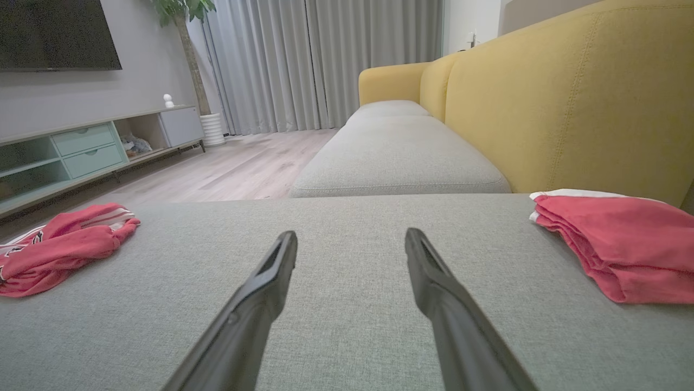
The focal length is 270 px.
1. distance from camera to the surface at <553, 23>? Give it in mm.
Depth: 550 mm.
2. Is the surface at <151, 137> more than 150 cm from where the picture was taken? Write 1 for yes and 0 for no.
1
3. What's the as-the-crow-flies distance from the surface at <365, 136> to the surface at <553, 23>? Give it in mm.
Roughly 618 mm.
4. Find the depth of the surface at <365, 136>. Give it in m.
Roughly 1.029 m.
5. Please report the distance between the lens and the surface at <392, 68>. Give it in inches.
Depth: 102.8 in.
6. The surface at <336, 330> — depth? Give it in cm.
Estimated at 21.9 cm.
